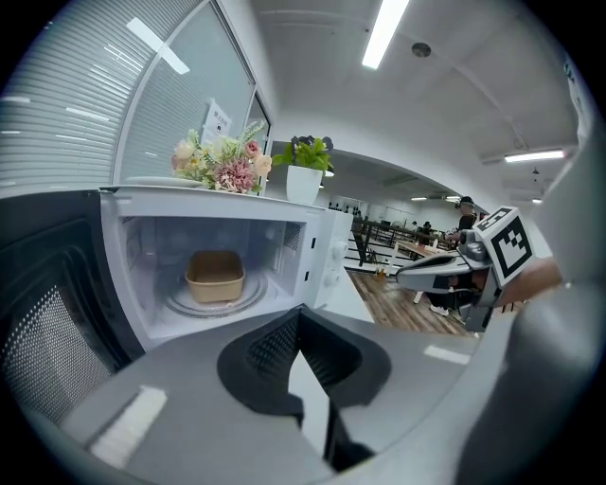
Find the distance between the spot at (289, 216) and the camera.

23.6 cm

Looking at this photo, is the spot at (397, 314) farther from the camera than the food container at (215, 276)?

yes

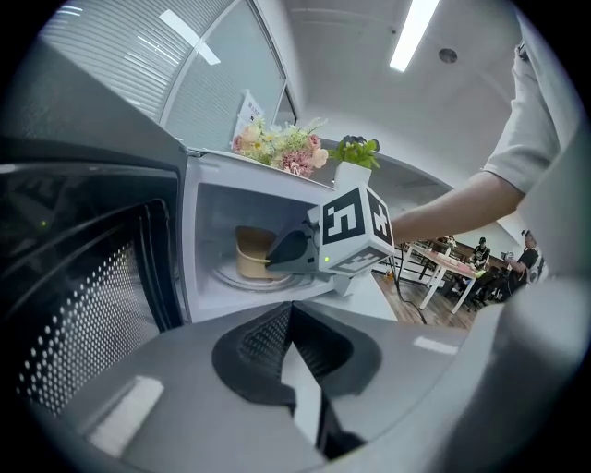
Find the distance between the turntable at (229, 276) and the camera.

25.6 cm

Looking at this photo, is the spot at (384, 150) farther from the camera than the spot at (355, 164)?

yes

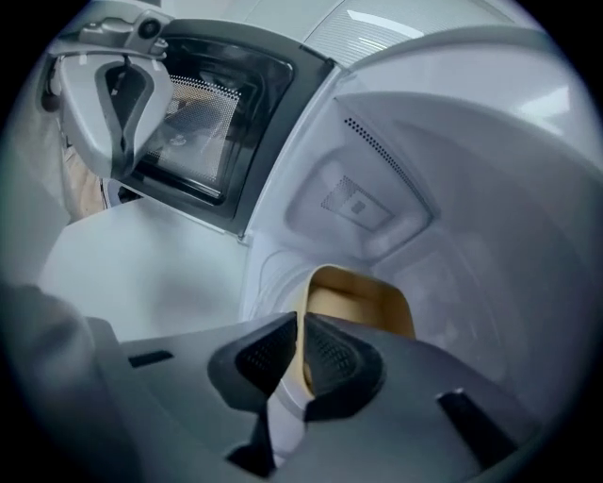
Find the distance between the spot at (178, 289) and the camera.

13.3 cm

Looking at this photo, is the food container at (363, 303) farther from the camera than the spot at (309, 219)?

no

